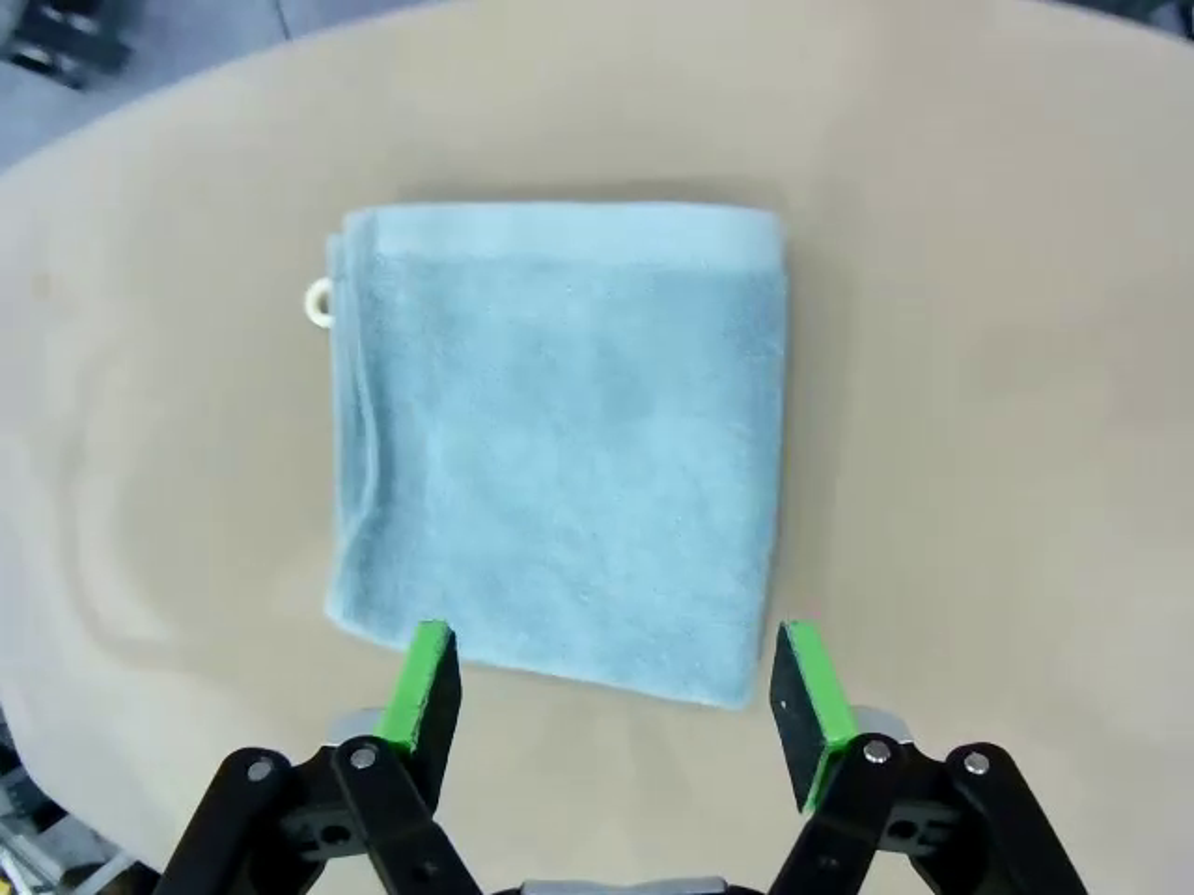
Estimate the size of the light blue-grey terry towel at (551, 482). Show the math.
Actual size ≈ 18.9 cm
Edges: (546, 674), (560, 204)
Size in pixels = √((560 - 546)² + (674 - 204)²) = 470 px
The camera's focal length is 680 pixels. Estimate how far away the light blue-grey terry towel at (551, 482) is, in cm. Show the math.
Depth = focal length × actual size / size in pixels = 680 × 18.9 / 470 = 27.3 cm
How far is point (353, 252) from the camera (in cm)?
25.3
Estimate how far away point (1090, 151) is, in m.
0.189
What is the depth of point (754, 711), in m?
0.264
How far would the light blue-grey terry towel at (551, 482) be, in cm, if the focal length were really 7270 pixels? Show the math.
Depth = focal length × actual size / size in pixels = 7270 × 18.9 / 470 = 292.3 cm
